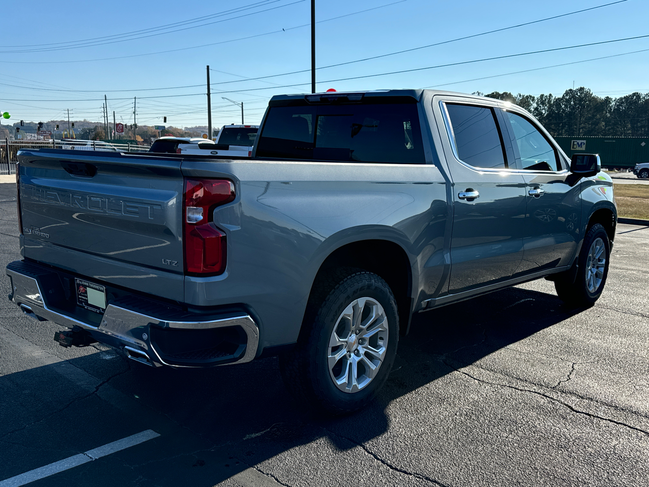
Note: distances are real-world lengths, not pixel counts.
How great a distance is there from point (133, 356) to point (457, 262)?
7.63ft

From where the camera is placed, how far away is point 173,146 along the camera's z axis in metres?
14.6

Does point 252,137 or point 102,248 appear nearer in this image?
point 102,248

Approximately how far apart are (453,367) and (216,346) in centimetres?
218

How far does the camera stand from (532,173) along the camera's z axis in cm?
480

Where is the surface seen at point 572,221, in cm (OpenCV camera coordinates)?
(234, -21, 536)

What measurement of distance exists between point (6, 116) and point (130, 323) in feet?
130

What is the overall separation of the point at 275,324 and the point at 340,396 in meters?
0.74

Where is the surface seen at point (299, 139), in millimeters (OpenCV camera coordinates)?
(-208, -852, 4641)

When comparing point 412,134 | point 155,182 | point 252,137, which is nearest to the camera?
point 155,182

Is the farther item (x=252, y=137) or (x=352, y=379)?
(x=252, y=137)

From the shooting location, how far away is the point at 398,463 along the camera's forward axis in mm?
2945

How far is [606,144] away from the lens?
5622 cm

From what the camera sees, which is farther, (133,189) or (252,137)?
(252,137)

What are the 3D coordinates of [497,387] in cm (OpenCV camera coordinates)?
(120, 100, 393)

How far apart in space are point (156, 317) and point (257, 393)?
1.33 metres

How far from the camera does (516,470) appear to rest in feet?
9.48

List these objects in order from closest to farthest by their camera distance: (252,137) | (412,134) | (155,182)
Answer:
(155,182) → (412,134) → (252,137)

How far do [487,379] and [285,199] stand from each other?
2.19m

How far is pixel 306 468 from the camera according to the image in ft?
9.44

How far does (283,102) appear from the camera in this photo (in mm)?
4805

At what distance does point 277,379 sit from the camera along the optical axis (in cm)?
404

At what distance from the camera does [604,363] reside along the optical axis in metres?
4.43
